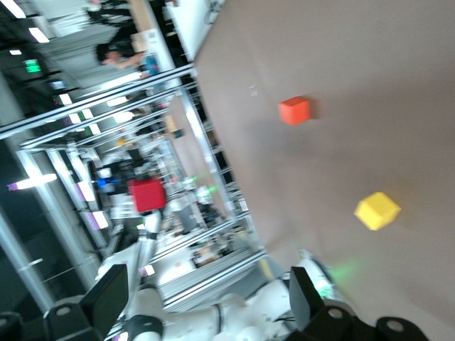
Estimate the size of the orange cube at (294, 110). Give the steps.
Physical span: about 7.0 cm
Edges: (280, 113), (309, 108)
Span in pixels = sqrt((309 - 280)^2 + (113 - 108)^2) = 29 px
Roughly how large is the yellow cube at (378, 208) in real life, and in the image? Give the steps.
Physical span: about 7.0 cm
Edges: (365, 223), (389, 197)
Span in pixels = sqrt((389 - 365)^2 + (223 - 197)^2) = 35 px
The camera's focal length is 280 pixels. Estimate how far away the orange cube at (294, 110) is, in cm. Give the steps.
Depth = focal length * physical span / span in pixels = 280 * 7.0 / 29 = 67.6 cm
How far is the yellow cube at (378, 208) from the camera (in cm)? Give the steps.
Depth = focal length * physical span / span in pixels = 280 * 7.0 / 35 = 56.0 cm
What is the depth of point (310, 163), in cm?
77.6
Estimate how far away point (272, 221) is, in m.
1.326
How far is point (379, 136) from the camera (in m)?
0.507
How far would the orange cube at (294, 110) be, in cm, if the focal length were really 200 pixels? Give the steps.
Depth = focal length * physical span / span in pixels = 200 * 7.0 / 29 = 48.3 cm
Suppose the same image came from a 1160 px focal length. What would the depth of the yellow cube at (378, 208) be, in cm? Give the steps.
Depth = focal length * physical span / span in pixels = 1160 * 7.0 / 35 = 232.0 cm
